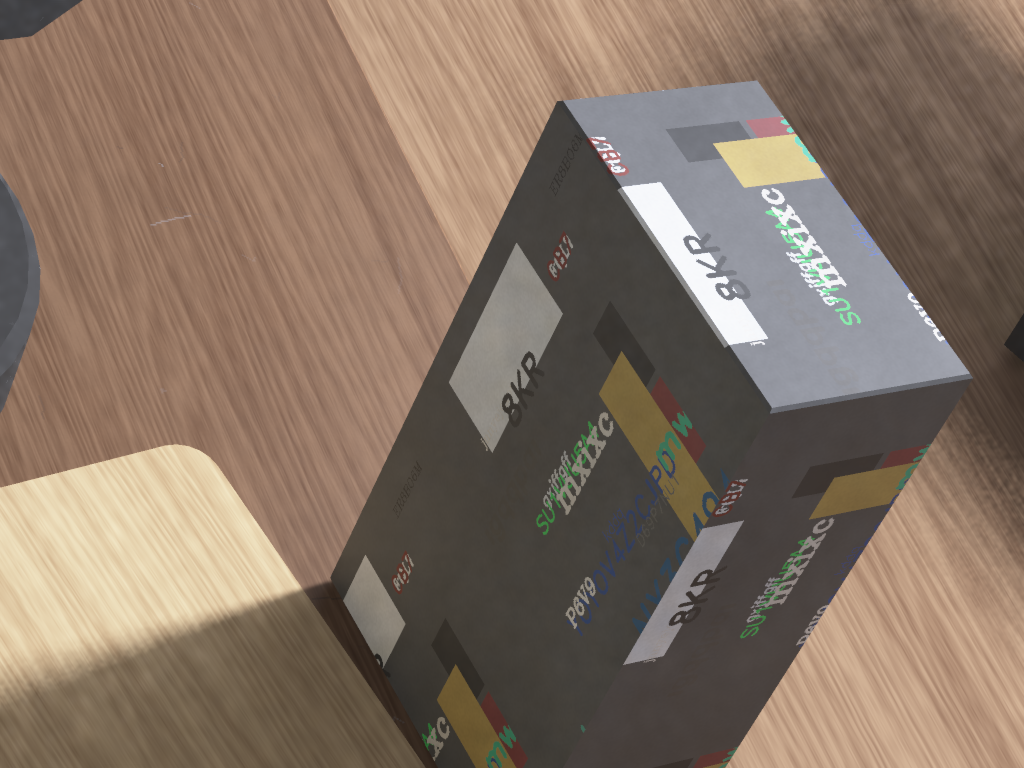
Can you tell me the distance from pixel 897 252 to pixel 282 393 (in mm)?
1614

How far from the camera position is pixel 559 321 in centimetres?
75.6

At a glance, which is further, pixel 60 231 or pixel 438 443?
pixel 60 231

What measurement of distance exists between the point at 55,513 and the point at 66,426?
0.102 ft

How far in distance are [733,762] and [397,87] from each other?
0.601m

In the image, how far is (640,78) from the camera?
2.509m

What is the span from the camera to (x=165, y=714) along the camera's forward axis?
0.807 meters

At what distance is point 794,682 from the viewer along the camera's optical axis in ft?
6.973

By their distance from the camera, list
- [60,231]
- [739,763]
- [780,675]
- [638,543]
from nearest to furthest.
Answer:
[638,543], [780,675], [60,231], [739,763]

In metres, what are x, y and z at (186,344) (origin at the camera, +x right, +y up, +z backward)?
(-0.087, 0.011, -0.897)

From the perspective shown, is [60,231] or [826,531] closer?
[826,531]

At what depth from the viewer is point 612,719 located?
77.2 centimetres

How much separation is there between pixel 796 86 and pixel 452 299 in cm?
165.3

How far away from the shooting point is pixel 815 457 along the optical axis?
722mm

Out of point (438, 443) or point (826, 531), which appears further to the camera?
point (438, 443)

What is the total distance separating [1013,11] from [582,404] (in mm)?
2058

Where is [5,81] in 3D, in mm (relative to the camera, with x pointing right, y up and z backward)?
(-143, 85, -945)

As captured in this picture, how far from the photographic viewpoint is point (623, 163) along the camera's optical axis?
737mm

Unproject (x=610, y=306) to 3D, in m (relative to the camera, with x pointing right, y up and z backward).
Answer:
(0.022, 0.017, -0.739)

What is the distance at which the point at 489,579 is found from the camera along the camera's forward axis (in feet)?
2.604

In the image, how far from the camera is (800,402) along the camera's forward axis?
702 mm

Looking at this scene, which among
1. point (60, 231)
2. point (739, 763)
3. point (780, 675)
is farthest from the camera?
point (739, 763)

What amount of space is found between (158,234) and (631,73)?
1608mm
